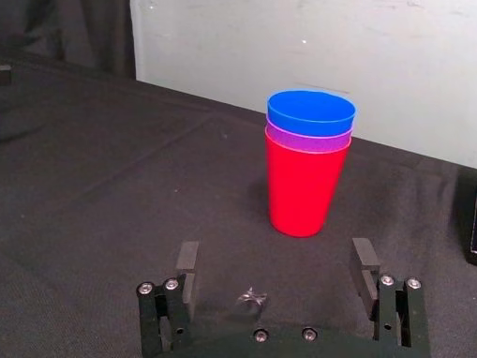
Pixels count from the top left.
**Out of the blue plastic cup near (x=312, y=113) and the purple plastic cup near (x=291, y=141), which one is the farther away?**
The blue plastic cup

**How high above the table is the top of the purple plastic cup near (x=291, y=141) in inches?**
3.6 in

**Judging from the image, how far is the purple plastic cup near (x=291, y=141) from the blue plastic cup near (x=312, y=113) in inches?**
1.9 in

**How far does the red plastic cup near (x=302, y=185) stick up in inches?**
3.1 in

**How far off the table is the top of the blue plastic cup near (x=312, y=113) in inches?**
4.0 in

